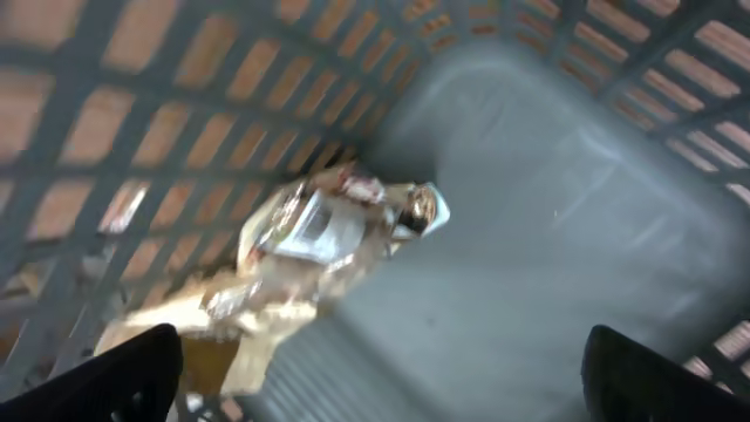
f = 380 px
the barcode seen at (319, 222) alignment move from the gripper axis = 3.0 cm to the left; 2.5 cm down
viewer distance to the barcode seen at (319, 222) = 20.9 cm
